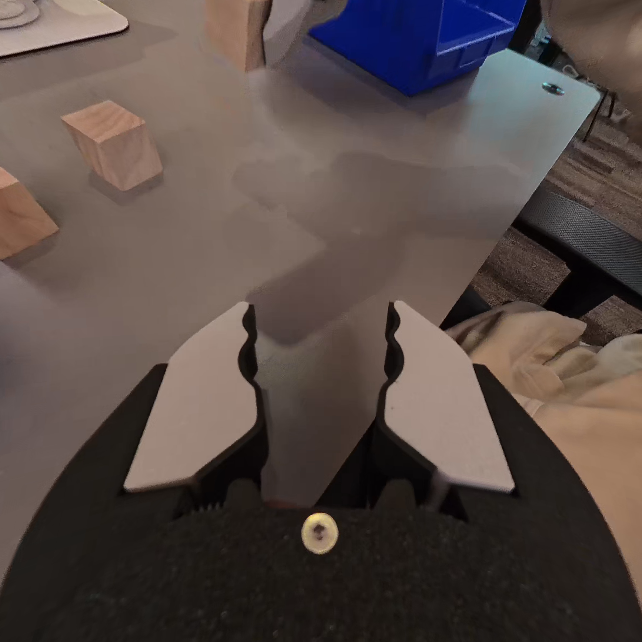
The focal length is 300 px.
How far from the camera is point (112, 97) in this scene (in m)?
0.296

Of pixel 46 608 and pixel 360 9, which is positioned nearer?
pixel 46 608

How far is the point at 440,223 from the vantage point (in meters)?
0.270

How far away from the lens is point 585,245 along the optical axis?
34.6 cm

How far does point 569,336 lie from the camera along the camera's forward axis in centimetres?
32.5

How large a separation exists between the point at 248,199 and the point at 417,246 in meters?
0.147

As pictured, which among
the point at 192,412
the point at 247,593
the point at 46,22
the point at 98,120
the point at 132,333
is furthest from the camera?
the point at 46,22

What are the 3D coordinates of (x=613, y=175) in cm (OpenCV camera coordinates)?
(178.2, -88.4, 180.7)

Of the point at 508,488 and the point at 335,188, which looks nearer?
the point at 508,488

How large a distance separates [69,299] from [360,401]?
7.50 inches

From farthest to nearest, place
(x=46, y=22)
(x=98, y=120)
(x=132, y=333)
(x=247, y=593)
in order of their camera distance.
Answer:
1. (x=46, y=22)
2. (x=98, y=120)
3. (x=132, y=333)
4. (x=247, y=593)

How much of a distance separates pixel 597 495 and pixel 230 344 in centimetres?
23.9

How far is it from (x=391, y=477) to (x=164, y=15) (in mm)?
588

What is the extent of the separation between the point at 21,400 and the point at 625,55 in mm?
427

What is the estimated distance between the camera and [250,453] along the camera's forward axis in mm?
70

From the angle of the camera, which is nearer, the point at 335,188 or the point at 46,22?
the point at 335,188

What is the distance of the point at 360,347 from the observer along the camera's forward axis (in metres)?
0.198

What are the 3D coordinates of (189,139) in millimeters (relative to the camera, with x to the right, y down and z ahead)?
(-121, -168, 281)

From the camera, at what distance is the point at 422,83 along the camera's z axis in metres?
0.360

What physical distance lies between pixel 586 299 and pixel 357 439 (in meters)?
0.421

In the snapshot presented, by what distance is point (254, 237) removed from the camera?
0.233 meters

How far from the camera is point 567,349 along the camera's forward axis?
1.038 feet

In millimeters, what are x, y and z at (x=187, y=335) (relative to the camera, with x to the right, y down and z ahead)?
(-83, 10, 186)
